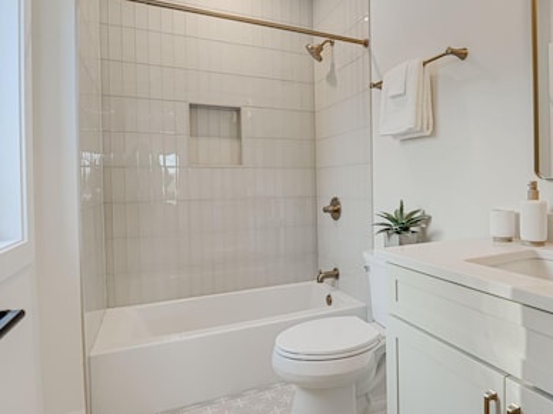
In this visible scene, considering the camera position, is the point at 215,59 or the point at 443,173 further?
the point at 215,59

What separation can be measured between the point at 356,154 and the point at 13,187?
1747 millimetres

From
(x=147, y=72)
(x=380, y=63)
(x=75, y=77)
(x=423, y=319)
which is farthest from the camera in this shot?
(x=147, y=72)

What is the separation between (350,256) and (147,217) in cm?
141

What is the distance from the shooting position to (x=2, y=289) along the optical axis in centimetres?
140

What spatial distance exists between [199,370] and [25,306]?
0.87 m

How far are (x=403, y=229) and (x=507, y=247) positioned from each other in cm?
68

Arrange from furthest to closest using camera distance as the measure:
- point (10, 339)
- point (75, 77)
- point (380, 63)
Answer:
point (380, 63) → point (75, 77) → point (10, 339)

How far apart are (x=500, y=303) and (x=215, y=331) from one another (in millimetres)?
1663

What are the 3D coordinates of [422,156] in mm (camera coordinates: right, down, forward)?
(743, -258, 1813)

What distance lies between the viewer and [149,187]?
2780mm

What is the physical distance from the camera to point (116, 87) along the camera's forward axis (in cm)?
267

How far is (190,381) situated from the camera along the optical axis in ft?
6.91

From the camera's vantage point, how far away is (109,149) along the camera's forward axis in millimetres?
2671

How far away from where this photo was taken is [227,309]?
2866mm

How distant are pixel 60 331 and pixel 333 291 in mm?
1587

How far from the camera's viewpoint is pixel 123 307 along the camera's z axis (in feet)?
8.90

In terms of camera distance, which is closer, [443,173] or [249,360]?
[443,173]

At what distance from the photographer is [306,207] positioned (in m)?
3.11

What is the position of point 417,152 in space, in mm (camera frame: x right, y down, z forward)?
(733, -284, 1842)

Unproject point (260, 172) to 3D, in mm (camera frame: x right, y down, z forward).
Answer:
(-95, -278, 3001)

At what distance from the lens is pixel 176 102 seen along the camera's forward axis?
110 inches

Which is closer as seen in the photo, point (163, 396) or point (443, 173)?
point (443, 173)
